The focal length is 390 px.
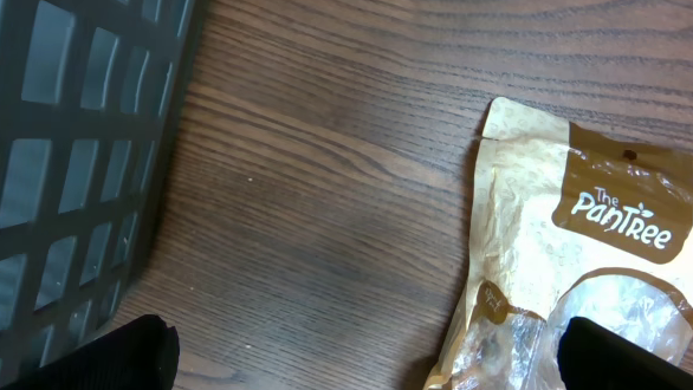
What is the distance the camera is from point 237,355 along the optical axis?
243 mm

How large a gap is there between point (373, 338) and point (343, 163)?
109 millimetres

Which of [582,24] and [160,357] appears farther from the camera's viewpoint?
[582,24]

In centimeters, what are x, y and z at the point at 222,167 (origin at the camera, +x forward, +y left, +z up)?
(23.0, 7.3, 1.6)

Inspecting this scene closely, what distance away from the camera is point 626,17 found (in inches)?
8.09

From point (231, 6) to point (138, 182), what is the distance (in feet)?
0.37

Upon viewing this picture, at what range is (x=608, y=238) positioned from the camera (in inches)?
7.57

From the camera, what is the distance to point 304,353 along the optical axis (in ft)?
0.79

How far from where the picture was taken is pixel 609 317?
200mm

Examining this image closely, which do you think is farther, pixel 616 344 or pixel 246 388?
pixel 246 388

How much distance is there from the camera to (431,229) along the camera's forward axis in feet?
0.74

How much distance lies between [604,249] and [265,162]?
0.627 feet

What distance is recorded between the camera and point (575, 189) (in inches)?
7.47

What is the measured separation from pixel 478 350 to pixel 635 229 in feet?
0.33

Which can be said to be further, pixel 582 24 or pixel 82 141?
pixel 582 24

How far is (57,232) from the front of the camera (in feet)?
0.43

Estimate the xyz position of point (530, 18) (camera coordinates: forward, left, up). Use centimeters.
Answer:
(20.9, -10.1, 9.7)
